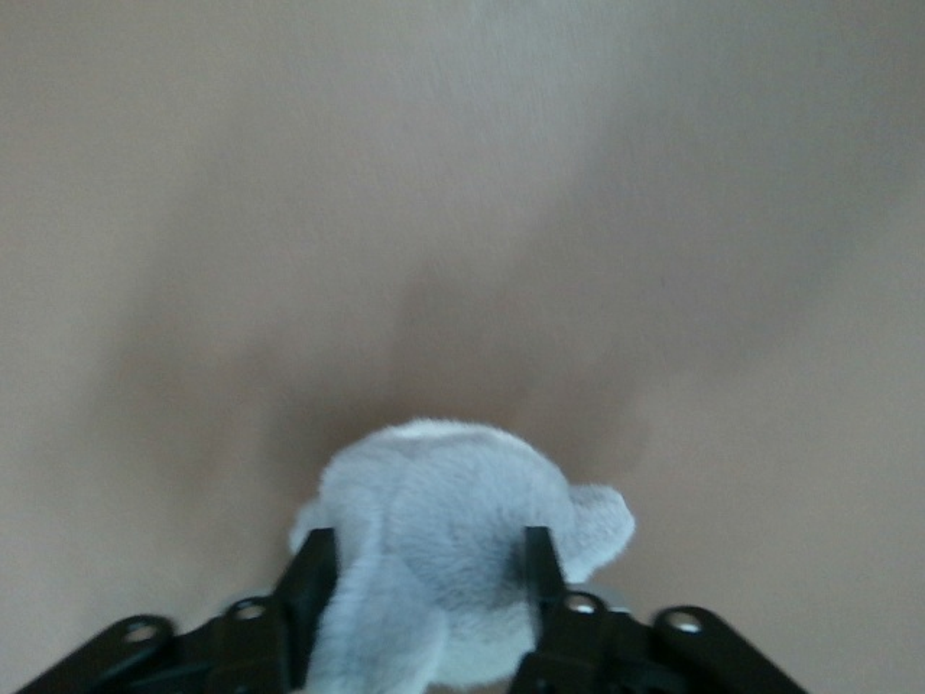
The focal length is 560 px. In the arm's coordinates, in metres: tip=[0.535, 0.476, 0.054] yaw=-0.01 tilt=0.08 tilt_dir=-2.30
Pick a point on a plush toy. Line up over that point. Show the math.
Plush toy: at (434, 519)
Where the gripper would land: (428, 552)
Error right in the image ≈ 0.003 m
Error up in the image ≈ 0.015 m
Image right, in the arm's axes = (cos(yaw), sin(yaw)) = (cos(-0.01), sin(-0.01)) = (1.000, -0.010)
Image up, in the arm's axes = (-sin(yaw), cos(yaw)) = (0.010, 1.000)
Move = error right · image right + error up · image up = 0.003 · (1.000, -0.010) + 0.015 · (0.010, 1.000) = (0.003, 0.015) m
Goal = tip + move = (0.535, 0.476) + (0.003, 0.015) = (0.538, 0.491) m
Distance to move = √(0.003² + 0.015²) = 0.015 m
Lined up already (within 0.02 m)? 0.015 < 0.02, so yes
